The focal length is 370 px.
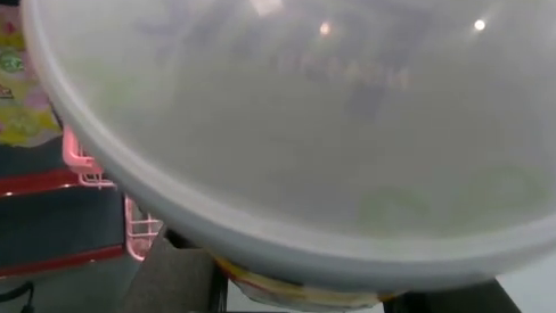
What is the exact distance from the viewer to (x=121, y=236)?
1038mm

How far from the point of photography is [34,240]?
988 mm

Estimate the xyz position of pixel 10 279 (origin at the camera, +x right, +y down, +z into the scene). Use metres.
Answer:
(-0.754, 0.347, 1.020)

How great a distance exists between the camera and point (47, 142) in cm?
69.8

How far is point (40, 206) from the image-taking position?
1019mm

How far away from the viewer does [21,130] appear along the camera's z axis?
65.0 centimetres

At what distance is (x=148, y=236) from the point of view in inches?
40.14

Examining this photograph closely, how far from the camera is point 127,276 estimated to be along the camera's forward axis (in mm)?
1096

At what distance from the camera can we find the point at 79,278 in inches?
42.10

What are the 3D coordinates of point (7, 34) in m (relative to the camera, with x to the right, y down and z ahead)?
(-0.426, -0.192, 0.563)

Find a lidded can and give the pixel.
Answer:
[325, 95]
